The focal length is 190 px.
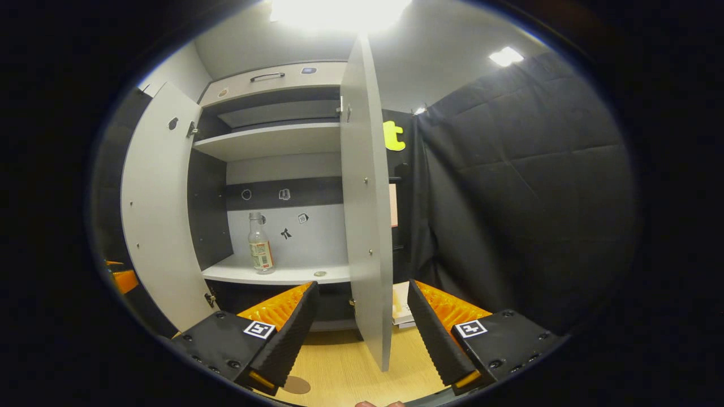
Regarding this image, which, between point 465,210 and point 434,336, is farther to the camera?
point 465,210

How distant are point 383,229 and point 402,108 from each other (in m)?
1.478

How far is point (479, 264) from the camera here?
2.502 ft

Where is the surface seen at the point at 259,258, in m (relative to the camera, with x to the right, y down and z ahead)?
(-0.328, 0.181, 0.480)

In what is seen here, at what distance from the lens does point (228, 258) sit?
1.846ft

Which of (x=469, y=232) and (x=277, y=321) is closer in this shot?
(x=277, y=321)

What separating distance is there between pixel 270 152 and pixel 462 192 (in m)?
0.975

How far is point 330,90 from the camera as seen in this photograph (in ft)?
1.496

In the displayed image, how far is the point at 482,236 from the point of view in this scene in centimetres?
76.2

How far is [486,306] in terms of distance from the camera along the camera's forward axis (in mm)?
669

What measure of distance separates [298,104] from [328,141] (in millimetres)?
206

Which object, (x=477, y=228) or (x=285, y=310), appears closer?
(x=285, y=310)

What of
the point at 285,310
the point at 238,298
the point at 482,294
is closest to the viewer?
the point at 285,310

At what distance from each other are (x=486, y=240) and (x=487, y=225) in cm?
8.6

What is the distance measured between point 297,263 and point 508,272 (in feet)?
3.077

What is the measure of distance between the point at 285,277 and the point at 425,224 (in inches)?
37.05

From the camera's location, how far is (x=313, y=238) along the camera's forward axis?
794 mm

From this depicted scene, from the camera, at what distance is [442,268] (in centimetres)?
101.9

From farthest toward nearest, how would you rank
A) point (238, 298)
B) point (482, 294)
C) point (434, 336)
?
point (482, 294) > point (238, 298) > point (434, 336)

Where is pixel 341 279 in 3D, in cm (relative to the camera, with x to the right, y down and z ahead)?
(-6.2, 23.4, 47.6)

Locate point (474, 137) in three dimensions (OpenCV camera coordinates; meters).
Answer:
(0.596, -0.424, 0.754)

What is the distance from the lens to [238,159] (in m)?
0.614

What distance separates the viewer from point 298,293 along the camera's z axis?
121 millimetres
